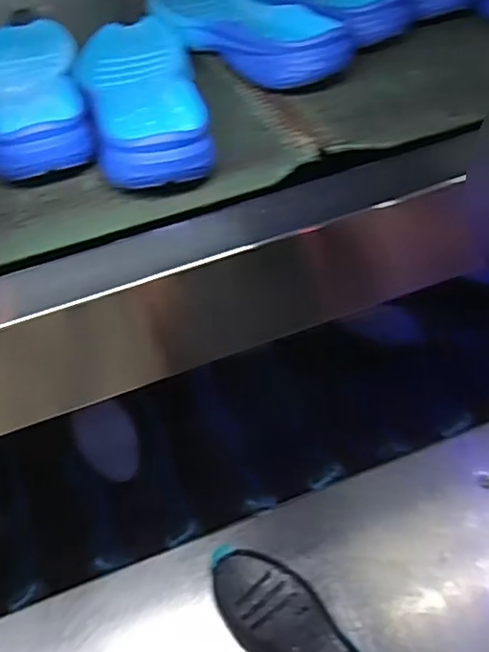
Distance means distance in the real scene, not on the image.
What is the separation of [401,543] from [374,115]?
0.454 meters

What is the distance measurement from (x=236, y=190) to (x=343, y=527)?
440 mm

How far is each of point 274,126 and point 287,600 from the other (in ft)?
1.483

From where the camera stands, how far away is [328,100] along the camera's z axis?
0.473 metres

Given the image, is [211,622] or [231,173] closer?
[231,173]

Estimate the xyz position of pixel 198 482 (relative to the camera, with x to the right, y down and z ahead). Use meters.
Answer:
(-0.063, 0.202, 0.776)

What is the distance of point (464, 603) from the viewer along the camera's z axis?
642 mm

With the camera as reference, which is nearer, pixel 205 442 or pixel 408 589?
pixel 408 589

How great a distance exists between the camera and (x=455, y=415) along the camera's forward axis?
0.849 metres

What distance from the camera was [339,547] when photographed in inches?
26.33

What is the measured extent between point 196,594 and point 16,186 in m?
0.453

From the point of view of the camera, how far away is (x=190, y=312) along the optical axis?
2.493ft

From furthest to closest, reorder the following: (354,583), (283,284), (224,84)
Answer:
(283,284)
(354,583)
(224,84)

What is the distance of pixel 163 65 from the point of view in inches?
18.32

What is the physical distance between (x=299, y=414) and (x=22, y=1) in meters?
0.611

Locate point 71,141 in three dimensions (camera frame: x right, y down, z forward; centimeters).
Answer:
(-12.0, -12.7, 39.2)

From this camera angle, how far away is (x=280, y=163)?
0.417 metres

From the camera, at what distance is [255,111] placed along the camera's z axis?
1.505 feet

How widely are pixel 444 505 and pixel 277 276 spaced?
317mm

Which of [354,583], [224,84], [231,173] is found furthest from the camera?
[354,583]

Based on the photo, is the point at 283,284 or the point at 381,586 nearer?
the point at 381,586

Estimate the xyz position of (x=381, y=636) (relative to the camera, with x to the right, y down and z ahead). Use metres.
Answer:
(0.131, 0.305, 0.616)

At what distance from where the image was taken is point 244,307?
0.740 m
